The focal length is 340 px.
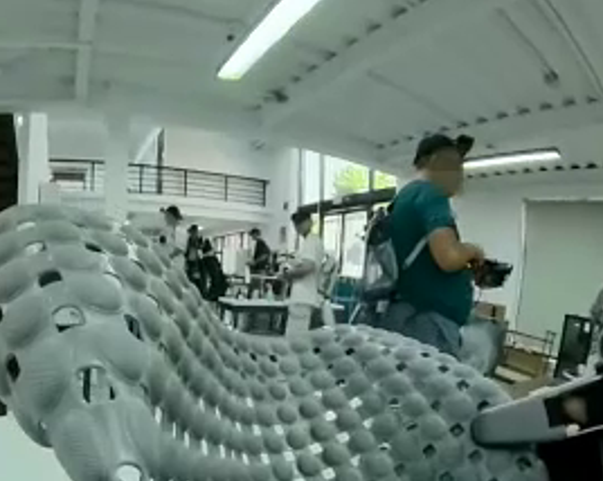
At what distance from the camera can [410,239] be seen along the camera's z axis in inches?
56.10

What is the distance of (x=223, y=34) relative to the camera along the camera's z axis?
2.61 meters

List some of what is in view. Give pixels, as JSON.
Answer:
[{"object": "mat", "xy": [331, 416]}]

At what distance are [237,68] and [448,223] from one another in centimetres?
192.8

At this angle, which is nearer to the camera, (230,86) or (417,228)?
(417,228)

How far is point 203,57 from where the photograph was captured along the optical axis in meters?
2.87

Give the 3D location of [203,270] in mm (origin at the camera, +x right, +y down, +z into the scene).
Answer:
(-1170, 344, 4131)

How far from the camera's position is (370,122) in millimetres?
4376

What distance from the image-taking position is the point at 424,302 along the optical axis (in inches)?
54.94

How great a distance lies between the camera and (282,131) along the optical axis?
14.068ft

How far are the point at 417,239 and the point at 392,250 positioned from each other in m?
0.11

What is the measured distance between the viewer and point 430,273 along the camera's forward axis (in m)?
1.39

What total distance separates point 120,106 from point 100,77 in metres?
0.35

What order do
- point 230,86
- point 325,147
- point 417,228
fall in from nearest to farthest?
point 417,228
point 230,86
point 325,147

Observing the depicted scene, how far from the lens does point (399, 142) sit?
4927 mm

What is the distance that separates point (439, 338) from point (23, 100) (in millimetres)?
3605

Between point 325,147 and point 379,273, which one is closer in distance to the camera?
point 379,273

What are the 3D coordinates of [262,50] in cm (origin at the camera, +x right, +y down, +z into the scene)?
(-18.0, -128.1, 234.1)
